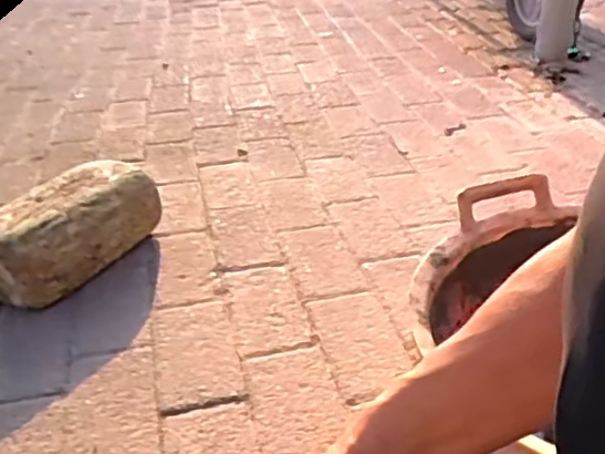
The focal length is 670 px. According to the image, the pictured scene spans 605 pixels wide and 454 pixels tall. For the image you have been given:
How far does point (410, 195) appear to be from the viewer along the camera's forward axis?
1154 mm

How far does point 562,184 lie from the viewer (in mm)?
1170

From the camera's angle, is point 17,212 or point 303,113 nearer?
point 17,212

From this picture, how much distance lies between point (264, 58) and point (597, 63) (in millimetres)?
881

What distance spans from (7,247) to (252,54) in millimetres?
1193

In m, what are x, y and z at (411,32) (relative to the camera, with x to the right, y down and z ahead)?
(0.330, -0.585, 2.024)

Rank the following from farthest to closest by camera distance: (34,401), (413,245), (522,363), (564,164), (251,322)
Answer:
(564,164)
(413,245)
(251,322)
(34,401)
(522,363)

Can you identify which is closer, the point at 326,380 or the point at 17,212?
the point at 326,380

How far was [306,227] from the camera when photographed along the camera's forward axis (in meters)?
1.076

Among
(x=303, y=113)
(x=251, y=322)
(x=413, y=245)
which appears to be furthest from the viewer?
(x=303, y=113)

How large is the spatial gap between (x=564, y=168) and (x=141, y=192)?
760 millimetres

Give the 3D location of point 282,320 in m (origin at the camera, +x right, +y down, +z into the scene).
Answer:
(-0.026, 0.121, 0.869)

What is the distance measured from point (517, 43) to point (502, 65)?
241mm

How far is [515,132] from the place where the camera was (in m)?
1.385

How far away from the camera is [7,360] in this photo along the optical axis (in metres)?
0.816

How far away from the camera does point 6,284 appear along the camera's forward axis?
2.891ft

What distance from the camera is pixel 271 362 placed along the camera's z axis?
0.802 meters

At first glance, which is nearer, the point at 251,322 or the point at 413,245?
the point at 251,322

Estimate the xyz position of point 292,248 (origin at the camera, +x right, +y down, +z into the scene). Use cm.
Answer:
(-1.5, 3.3, 102.2)

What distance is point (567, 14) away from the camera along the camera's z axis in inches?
68.92

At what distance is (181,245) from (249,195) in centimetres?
18.1

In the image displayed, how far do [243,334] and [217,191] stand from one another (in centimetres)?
41.7

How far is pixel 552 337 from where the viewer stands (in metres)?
0.375
